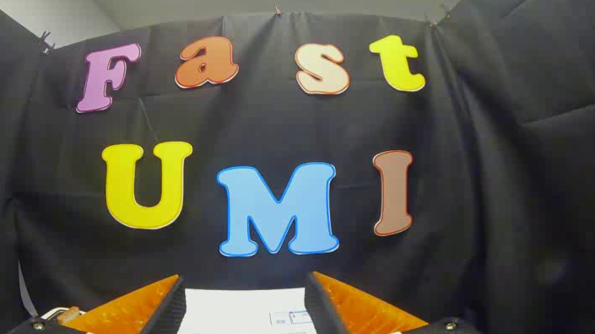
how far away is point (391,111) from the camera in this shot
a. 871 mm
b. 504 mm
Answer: a. 871 mm
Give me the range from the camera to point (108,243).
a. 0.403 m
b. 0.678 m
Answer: b. 0.678 m
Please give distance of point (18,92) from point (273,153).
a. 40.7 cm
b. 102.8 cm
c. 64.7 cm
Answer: b. 102.8 cm
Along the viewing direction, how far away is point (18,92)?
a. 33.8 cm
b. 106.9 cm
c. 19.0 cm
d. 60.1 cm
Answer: d. 60.1 cm
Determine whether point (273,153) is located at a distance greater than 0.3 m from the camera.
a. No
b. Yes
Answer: b. Yes
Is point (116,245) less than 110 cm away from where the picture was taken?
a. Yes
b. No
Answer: a. Yes
